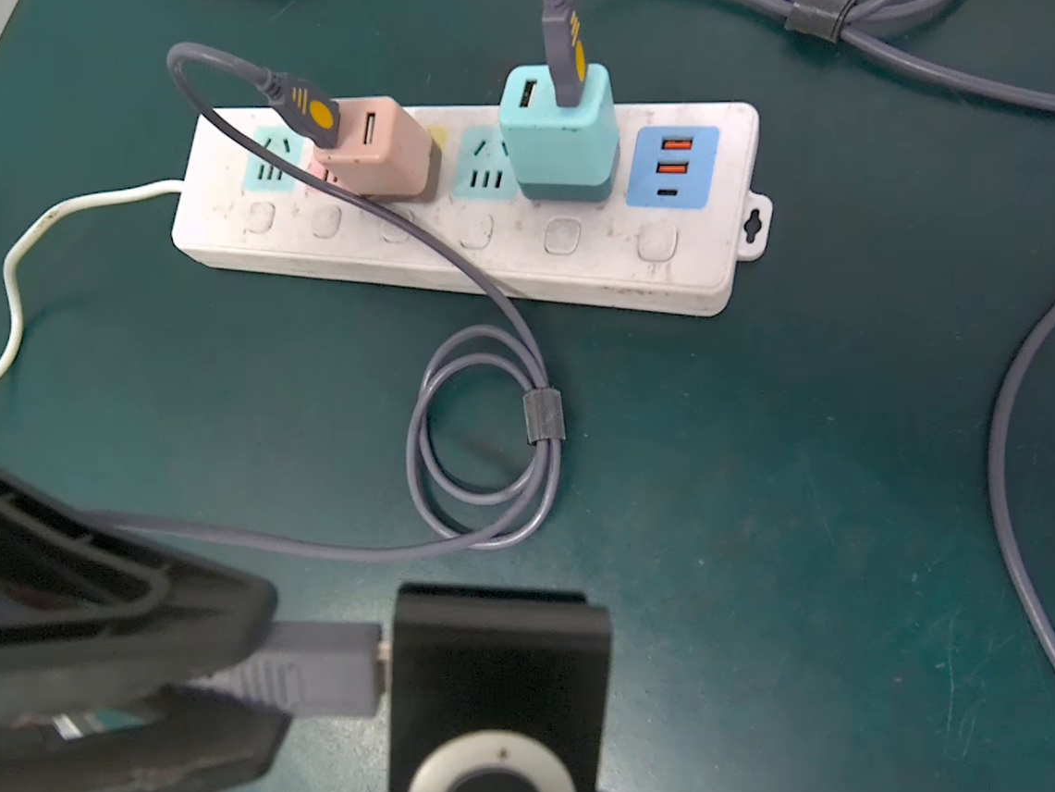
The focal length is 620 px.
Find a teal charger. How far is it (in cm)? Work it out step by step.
Position in the image: (560, 144)
Edges: (501, 134), (618, 132)
Span in pixels = sqrt((618 - 501)**2 + (134 - 132)**2) = 117 px
Physical span ~ 4.6 cm
Depth = focal length * physical span / span in pixels = 620 * 4.6 / 117 = 24.4 cm
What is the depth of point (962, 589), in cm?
23.9
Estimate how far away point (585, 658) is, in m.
0.077
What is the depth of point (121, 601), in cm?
9.3
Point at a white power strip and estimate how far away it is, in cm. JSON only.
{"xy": [647, 249], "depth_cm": 26.8}
